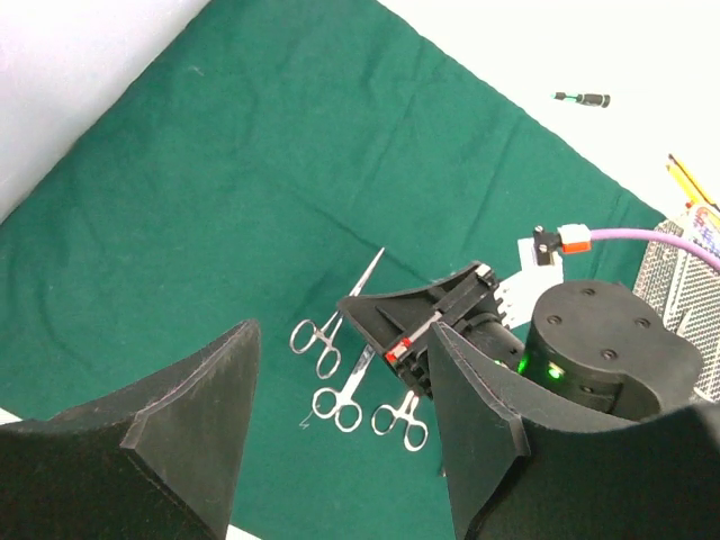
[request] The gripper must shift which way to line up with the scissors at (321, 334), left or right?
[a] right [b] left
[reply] [b] left
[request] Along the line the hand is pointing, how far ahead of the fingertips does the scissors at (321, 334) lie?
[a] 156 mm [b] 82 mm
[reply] [a] 156 mm
